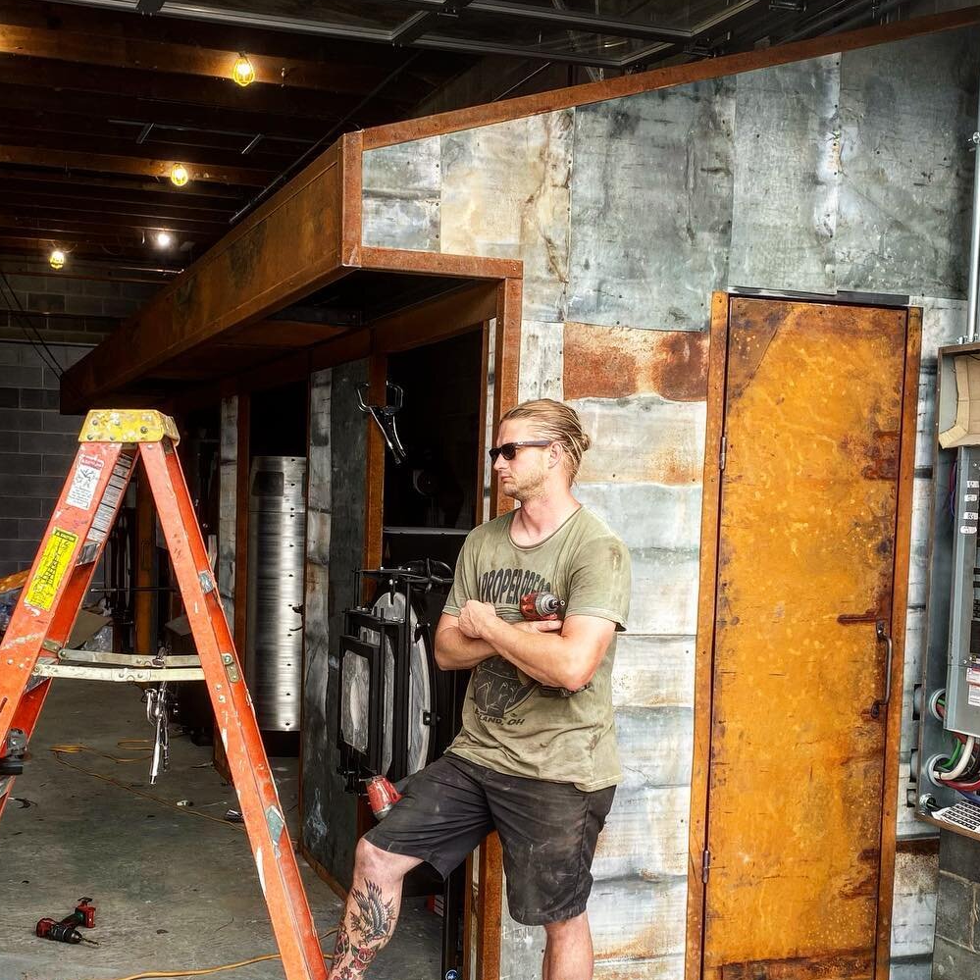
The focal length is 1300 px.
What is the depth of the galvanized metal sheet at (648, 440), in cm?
351.0
